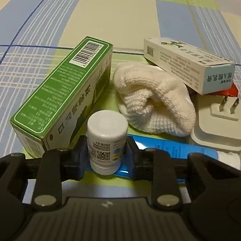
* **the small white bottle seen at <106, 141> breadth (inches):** 1.0
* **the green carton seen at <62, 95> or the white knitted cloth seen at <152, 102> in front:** green carton
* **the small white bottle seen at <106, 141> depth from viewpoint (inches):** 4.9
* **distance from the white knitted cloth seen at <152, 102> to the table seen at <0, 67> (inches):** 7.7
